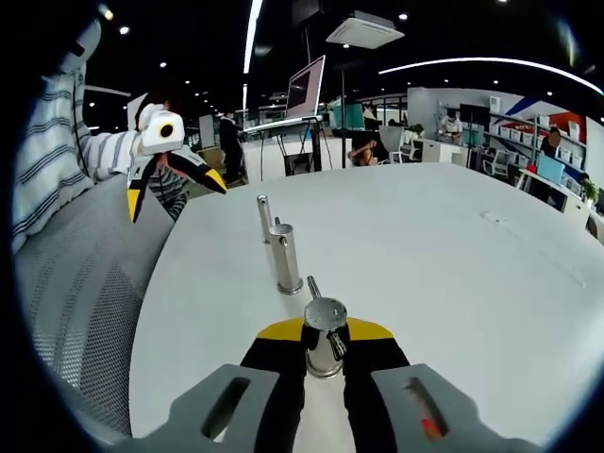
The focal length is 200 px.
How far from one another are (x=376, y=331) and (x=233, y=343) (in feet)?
0.368

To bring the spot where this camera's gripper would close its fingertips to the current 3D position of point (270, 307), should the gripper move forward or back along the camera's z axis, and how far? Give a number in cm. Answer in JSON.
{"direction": "forward", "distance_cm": 4.2}

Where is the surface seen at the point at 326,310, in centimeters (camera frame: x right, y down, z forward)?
(0.5, 3.8, 9.0)

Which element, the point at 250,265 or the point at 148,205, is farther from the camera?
the point at 148,205

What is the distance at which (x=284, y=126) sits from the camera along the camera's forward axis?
1.895 ft

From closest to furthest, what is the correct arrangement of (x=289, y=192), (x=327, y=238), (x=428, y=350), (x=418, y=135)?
1. (x=428, y=350)
2. (x=327, y=238)
3. (x=289, y=192)
4. (x=418, y=135)

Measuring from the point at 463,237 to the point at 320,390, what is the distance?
28.0 cm

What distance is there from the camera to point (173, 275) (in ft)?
0.674

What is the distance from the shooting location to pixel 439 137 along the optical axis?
3586mm

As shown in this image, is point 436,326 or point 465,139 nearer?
point 436,326

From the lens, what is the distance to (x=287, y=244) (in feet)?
0.504

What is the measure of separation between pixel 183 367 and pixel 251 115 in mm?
5557

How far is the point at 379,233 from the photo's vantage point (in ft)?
0.879

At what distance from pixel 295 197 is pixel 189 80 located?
4954 mm

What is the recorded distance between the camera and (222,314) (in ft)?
0.517

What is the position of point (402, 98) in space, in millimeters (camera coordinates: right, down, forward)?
(2638, -4009, 4672)

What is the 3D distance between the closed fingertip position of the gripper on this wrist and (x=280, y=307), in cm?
5.5

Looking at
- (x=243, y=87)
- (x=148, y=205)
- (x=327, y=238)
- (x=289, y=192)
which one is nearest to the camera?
(x=327, y=238)

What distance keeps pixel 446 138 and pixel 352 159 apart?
308.9 centimetres

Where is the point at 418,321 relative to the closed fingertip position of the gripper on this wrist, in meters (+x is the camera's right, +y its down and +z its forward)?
(0.083, 0.014, 0.015)

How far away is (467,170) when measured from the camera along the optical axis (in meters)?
0.714

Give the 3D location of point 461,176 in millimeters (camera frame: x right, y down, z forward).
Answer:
(553, -209, 593)

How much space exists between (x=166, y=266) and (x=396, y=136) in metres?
2.769

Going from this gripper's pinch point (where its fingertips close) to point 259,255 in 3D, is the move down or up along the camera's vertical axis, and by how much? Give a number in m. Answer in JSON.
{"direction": "up", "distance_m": 0.032}

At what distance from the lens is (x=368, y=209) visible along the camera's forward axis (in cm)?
34.3

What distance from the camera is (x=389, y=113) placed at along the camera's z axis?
4.771 meters
